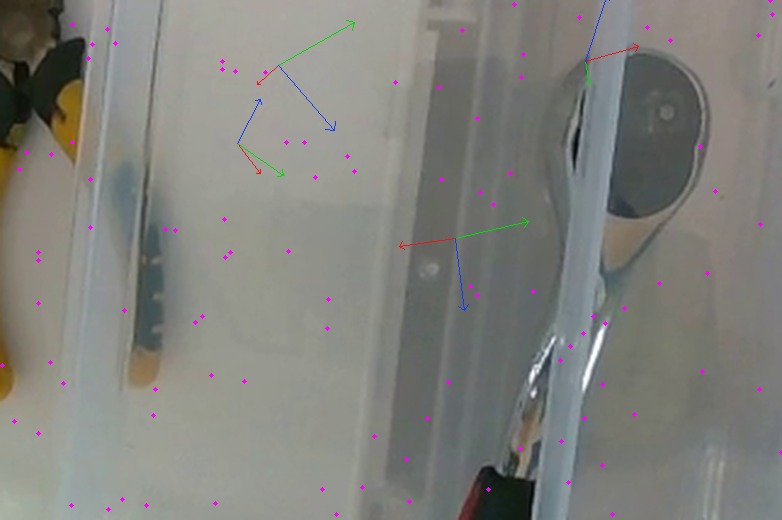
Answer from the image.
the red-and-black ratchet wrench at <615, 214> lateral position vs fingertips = Right by 4.9 cm
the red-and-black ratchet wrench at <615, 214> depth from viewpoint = 16.7 cm
